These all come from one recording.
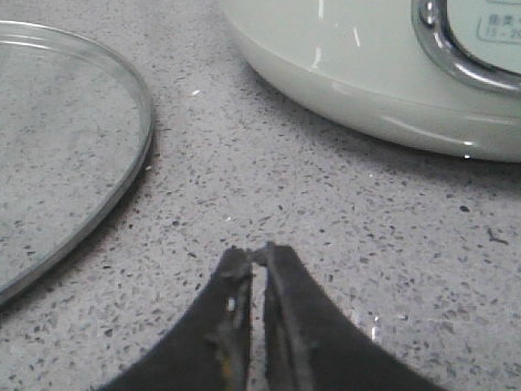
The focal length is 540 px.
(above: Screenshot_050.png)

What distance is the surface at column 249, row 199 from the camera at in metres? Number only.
0.209
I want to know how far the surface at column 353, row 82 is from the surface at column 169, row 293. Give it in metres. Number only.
0.100
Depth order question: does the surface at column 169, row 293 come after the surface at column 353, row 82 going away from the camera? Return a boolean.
False
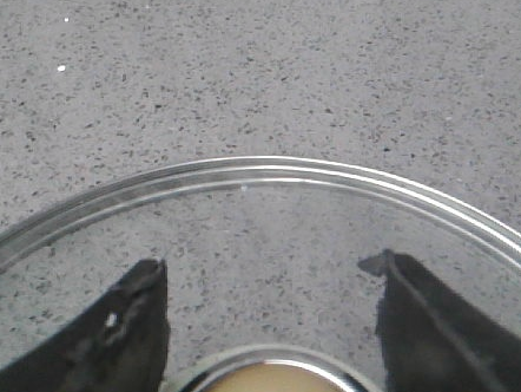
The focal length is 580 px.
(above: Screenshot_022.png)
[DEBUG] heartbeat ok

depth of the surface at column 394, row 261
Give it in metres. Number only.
0.108
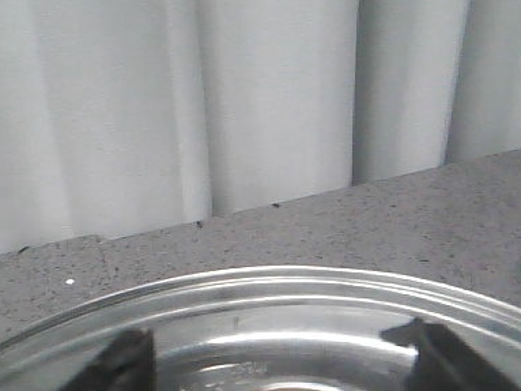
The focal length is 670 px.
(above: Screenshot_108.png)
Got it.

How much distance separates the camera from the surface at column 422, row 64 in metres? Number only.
0.526
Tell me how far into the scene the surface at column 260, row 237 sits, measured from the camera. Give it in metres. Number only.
0.478
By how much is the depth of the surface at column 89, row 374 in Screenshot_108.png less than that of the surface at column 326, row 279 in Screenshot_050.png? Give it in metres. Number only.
0.082
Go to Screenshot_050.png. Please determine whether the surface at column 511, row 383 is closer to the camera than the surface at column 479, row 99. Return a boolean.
True
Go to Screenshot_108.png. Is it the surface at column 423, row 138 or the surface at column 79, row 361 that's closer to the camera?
surface at column 79, row 361
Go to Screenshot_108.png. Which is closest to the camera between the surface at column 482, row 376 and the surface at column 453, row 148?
surface at column 482, row 376
